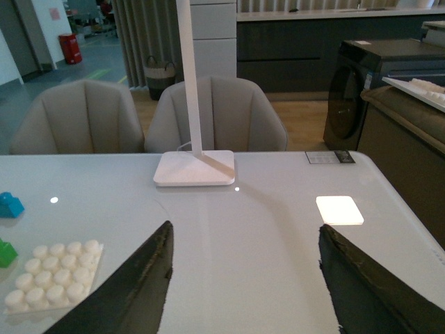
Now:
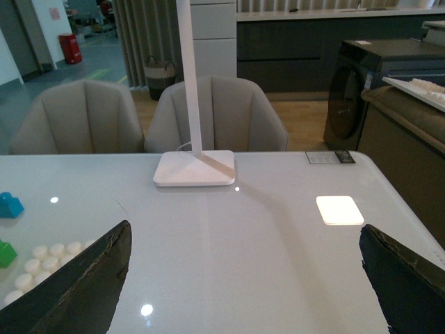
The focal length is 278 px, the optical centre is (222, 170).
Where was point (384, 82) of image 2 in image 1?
[384, 82]
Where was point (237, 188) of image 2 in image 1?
[237, 188]
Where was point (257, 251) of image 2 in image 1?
[257, 251]
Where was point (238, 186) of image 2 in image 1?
[238, 186]
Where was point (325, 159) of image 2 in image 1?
[325, 159]
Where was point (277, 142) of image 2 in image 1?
[277, 142]
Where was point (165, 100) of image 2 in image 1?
[165, 100]
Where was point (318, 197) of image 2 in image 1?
[317, 197]
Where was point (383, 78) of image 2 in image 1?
[383, 79]
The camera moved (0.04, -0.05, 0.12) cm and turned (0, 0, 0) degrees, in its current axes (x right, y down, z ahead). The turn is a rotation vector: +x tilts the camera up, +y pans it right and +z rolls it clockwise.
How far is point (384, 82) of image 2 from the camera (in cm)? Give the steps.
Match in image 1: (384, 82)
Lens distortion: small
Without the rotation = (384, 82) rotated by (0, 0, 0) degrees = (384, 82)
Shift in x = 384 - 384 = 0 px, too small to triangulate
Estimated depth ≈ 163.5 cm
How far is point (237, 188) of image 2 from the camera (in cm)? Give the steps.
Match in image 1: (237, 188)
Lens distortion: small
Without the rotation = (237, 188) rotated by (0, 0, 0) degrees = (237, 188)
Shift in x = 237 - 237 = 0 px, too small to triangulate
Estimated depth ≈ 73.7 cm
